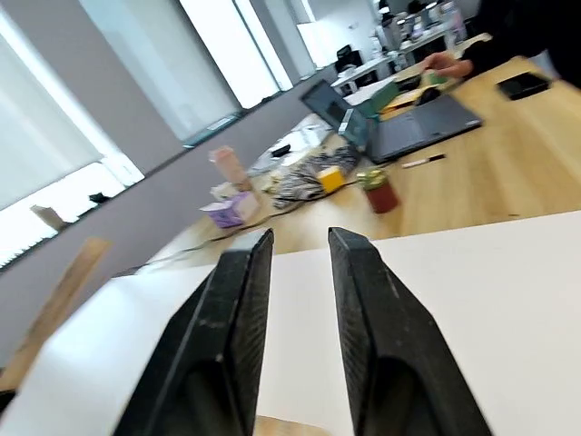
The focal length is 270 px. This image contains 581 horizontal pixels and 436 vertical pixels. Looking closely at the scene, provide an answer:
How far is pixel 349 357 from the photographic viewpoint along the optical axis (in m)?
0.07

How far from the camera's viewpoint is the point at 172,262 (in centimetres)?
89.9

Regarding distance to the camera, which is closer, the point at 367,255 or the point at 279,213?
the point at 367,255

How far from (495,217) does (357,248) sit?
37.4 cm

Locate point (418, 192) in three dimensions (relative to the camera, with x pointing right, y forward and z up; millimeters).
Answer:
(220, 502, 61)

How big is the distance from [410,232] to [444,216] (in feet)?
0.18

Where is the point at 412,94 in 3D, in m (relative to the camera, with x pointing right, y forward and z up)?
(0.458, 1.100, 0.519)

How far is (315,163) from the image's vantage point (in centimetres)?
88.0

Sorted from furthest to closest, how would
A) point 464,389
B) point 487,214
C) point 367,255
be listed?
point 487,214 > point 367,255 > point 464,389

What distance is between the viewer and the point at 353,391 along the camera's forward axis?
0.07m

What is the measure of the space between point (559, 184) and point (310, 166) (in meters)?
0.61

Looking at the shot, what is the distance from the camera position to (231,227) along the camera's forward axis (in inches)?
34.15

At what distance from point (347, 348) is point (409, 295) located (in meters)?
0.02

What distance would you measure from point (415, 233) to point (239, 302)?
1.312 feet

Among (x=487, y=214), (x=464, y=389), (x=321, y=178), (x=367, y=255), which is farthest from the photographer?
(x=321, y=178)

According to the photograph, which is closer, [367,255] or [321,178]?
[367,255]

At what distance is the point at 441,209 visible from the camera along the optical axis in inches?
16.96

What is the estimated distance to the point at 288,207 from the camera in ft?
2.50

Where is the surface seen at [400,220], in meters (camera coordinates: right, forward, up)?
(0.172, 0.459, 0.009)

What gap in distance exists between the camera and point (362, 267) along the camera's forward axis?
0.228 ft

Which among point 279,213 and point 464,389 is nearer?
point 464,389

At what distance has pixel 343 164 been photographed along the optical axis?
76.9cm

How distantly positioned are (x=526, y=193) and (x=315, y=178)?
1.534 ft
